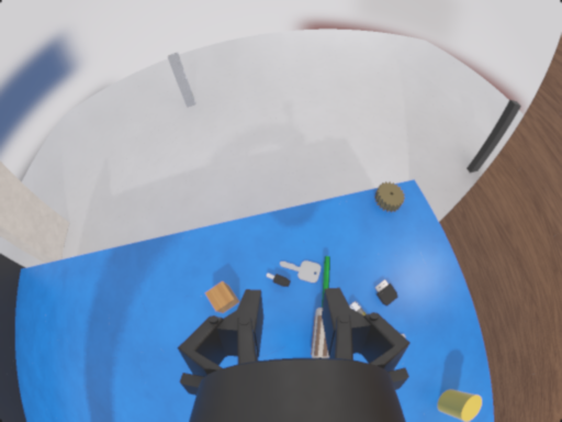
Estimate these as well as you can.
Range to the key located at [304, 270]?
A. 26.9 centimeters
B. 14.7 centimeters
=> A. 26.9 centimeters
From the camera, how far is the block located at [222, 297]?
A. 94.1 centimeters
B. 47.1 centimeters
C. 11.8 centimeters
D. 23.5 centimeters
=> D. 23.5 centimeters
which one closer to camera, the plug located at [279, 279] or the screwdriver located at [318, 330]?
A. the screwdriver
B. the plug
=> A. the screwdriver
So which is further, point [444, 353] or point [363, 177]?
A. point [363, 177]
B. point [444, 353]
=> A. point [363, 177]
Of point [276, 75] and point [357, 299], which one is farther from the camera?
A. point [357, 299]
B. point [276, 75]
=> B. point [276, 75]
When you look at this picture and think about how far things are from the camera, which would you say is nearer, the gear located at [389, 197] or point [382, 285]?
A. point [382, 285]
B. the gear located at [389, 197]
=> A. point [382, 285]
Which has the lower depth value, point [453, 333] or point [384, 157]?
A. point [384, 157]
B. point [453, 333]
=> B. point [453, 333]
